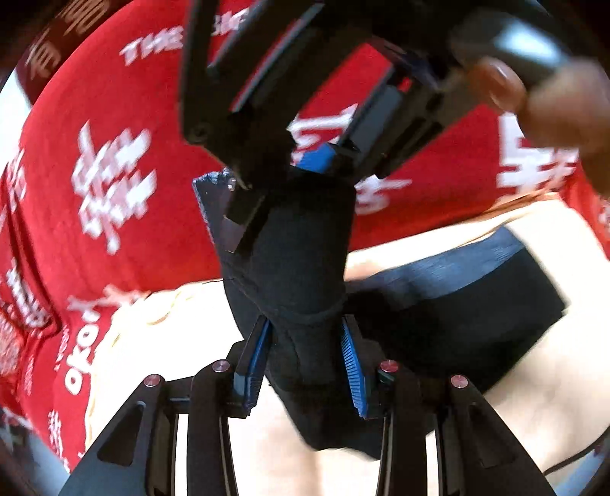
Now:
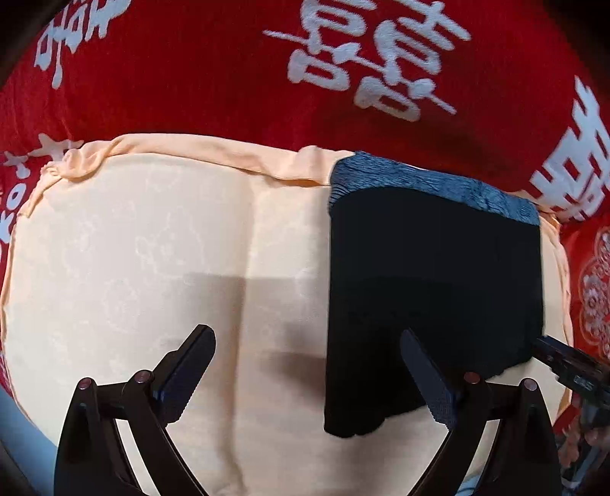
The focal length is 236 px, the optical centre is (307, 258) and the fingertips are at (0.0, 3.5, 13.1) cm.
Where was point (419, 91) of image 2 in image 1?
[372, 187]
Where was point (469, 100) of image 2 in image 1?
[413, 168]
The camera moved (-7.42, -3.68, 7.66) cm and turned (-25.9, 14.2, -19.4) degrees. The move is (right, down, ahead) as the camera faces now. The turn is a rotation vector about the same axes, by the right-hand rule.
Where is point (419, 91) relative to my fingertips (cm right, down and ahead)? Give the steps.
Same point in image 1: (372, 187)
Lens distortion: too large to triangulate
Estimated depth ≈ 15.0 cm
Right of the camera ≈ 9.8 cm
Down from the camera ≈ -14.6 cm
From the fingertips = (right, down, depth) - fingertips = (9.8, -14.6, 15.0) - (0.0, 3.5, 13.1) = (9.8, -18.1, 1.9) cm
If I closed now, would that point be between the fingertips? no
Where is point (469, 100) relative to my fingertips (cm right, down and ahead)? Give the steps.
Same point in image 1: (413, 168)
Lens distortion: too large to triangulate
Estimated depth ≈ 14.1 cm
Right of the camera ≈ 15.1 cm
Down from the camera ≈ -14.6 cm
From the fingertips = (right, down, depth) - fingertips = (15.1, -14.6, 14.1) - (0.0, 3.5, 13.1) = (15.1, -18.1, 1.0) cm
If I closed now, would that point be between the fingertips? no
